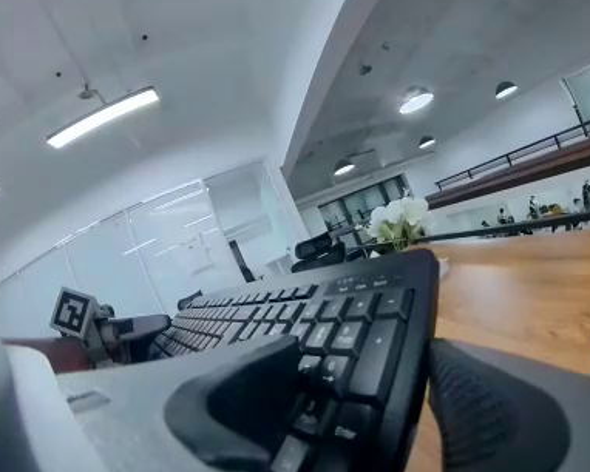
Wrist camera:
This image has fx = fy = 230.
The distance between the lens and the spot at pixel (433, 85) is 14.2 feet.
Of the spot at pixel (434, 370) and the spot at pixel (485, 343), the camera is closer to the spot at pixel (434, 370).
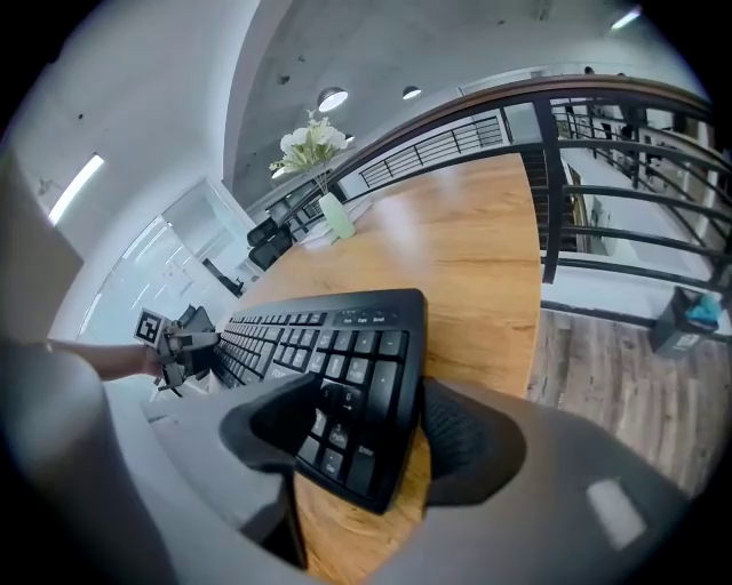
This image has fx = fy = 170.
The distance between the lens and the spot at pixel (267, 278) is 2.3 feet.
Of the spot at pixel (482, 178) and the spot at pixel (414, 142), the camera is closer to the spot at pixel (482, 178).
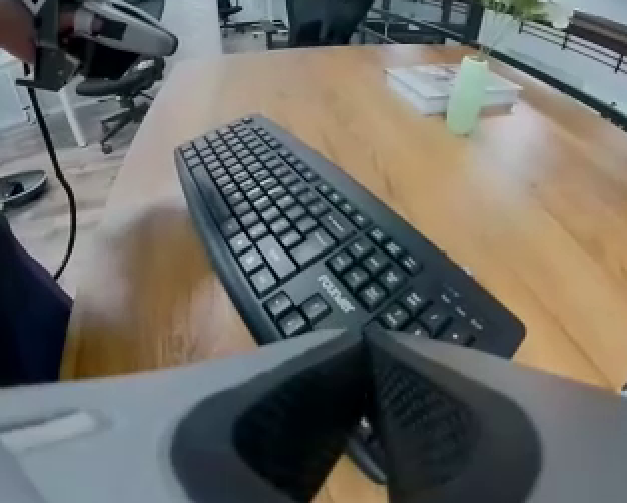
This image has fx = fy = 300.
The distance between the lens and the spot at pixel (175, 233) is 1.1 feet.
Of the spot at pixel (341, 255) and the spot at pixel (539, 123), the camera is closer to the spot at pixel (341, 255).
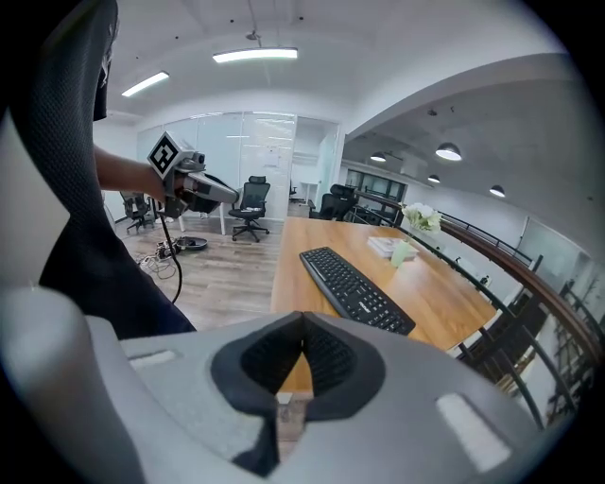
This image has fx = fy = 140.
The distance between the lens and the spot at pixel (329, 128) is 9.4 feet.
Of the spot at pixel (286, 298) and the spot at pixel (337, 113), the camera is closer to the spot at pixel (286, 298).
